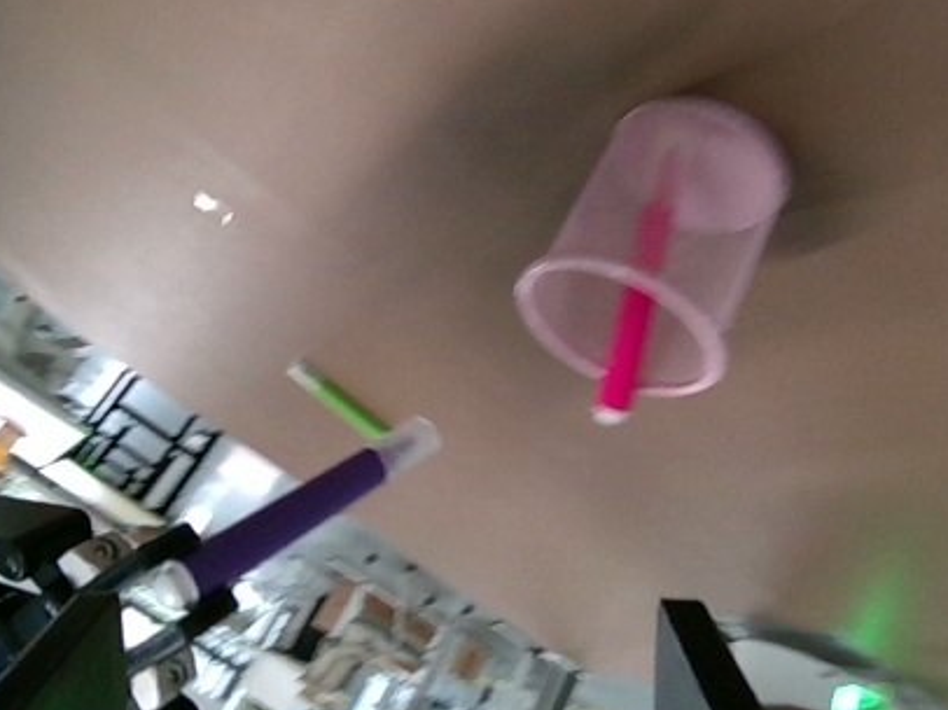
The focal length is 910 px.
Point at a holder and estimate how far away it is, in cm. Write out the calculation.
Position in the image: (701, 183)
Edge pixels: (586, 377), (753, 121)
Apparent size = √((753 − 586)² + (377 − 121)²) = 306 px
True size ≈ 13.2 cm
Distance = focal length × true size / apparent size = 910 × 13.2 / 306 = 39.3 cm
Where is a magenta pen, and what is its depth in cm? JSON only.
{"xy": [631, 311], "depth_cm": 37.2}
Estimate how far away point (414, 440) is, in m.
0.567
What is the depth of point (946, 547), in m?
0.581
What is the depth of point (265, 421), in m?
1.176
